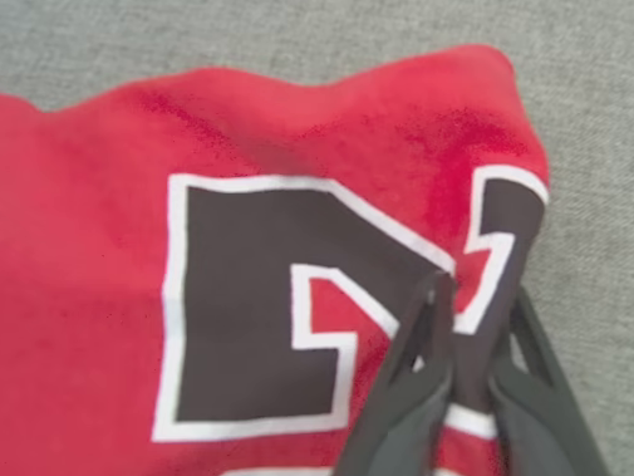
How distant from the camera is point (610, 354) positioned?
11.4 cm

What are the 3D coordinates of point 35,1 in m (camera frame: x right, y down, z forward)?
(-0.076, -0.065, 0.188)

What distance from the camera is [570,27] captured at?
0.480ft

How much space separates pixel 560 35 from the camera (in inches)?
5.74

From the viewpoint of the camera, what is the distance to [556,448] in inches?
2.56

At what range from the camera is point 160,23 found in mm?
174

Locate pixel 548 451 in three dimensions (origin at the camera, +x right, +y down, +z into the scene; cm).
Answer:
(2.5, 2.4, 6.5)

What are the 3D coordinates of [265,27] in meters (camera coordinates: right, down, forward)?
(-0.013, -0.054, 0.166)

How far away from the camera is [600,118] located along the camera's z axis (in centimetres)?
13.4

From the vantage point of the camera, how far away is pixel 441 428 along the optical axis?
0.247ft

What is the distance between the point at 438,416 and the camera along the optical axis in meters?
0.07

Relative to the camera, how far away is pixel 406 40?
0.508ft
